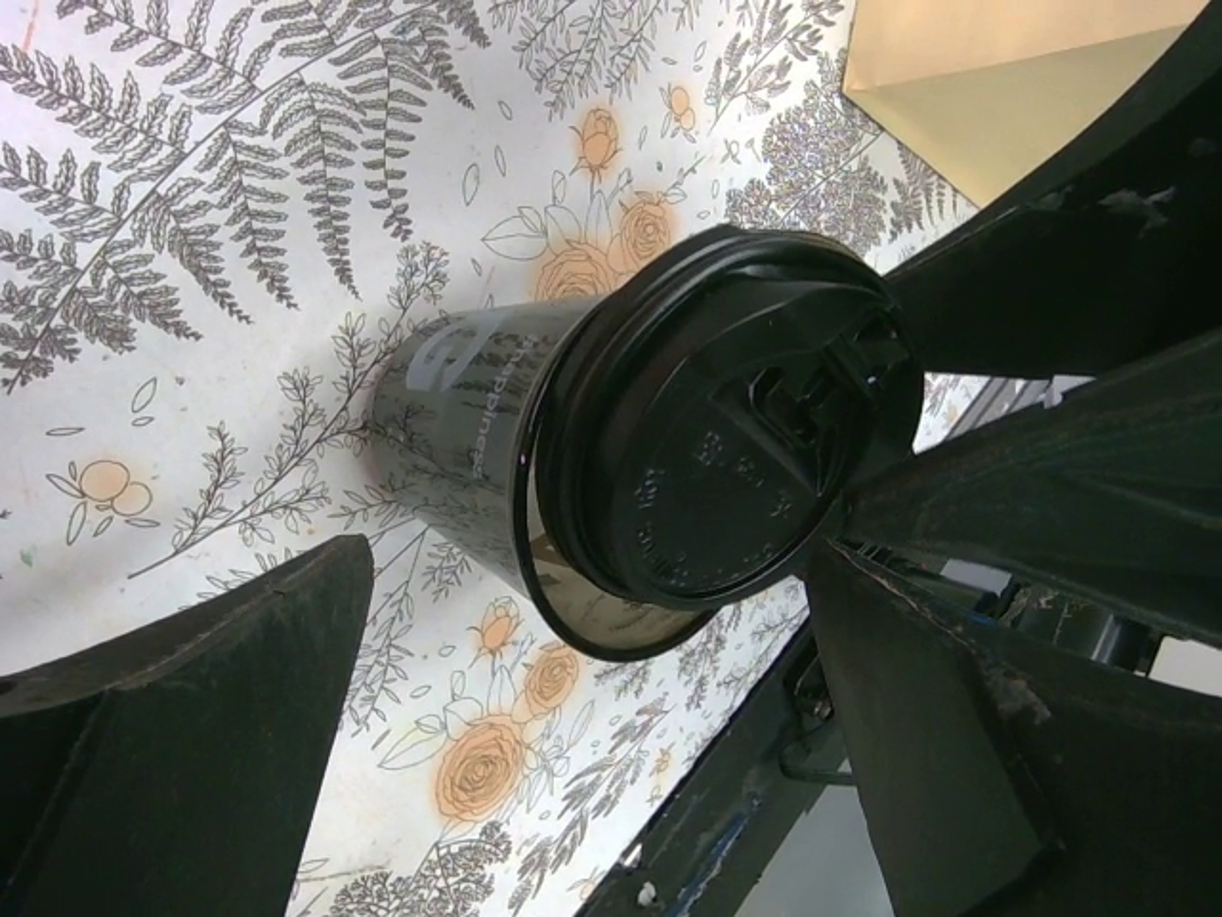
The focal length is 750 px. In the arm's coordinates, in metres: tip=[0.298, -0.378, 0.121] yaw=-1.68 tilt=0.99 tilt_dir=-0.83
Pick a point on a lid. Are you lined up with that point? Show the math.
Lid: at (728, 386)
Where the gripper would land, going straight down: (589, 556)
Error right in the picture ≈ 0.017 m
Error up in the picture ≈ 0.034 m
Picture right, in the arm's axes = (cos(yaw), sin(yaw)) = (cos(-1.68), sin(-1.68)) = (-0.109, -0.994)
Picture up, in the arm's axes = (-sin(yaw), cos(yaw)) = (0.994, -0.109)
Move = error right * picture right + error up * picture up = 0.017 * (-0.109, -0.994) + 0.034 * (0.994, -0.109) = (0.032, -0.021) m
New position = tip + move = (0.298, -0.378) + (0.032, -0.021) = (0.330, -0.399) m
Length of the move = sqrt(0.032^2 + (-0.021)^2) = 0.038 m
Lined up (within 0.02 m)? 0.038 >= 0.02, so no
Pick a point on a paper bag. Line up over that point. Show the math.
Paper bag: at (986, 85)
Where the gripper would land, going straight down: (589, 556)
Error right in the picture ≈ 0.262 m
Error up in the picture ≈ 0.144 m
Picture right, in the arm's axes = (cos(yaw), sin(yaw)) = (cos(-1.68), sin(-1.68)) = (-0.109, -0.994)
Picture up, in the arm's axes = (-sin(yaw), cos(yaw)) = (0.994, -0.109)
Move = error right * picture right + error up * picture up = 0.262 * (-0.109, -0.994) + 0.144 * (0.994, -0.109) = (0.115, -0.276) m
New position = tip + move = (0.298, -0.378) + (0.115, -0.276) = (0.413, -0.654) m
Length of the move = sqrt(0.115^2 + (-0.276)^2) = 0.299 m
Lined up before the move (within 0.02 m)? 0.299 >= 0.02, so no
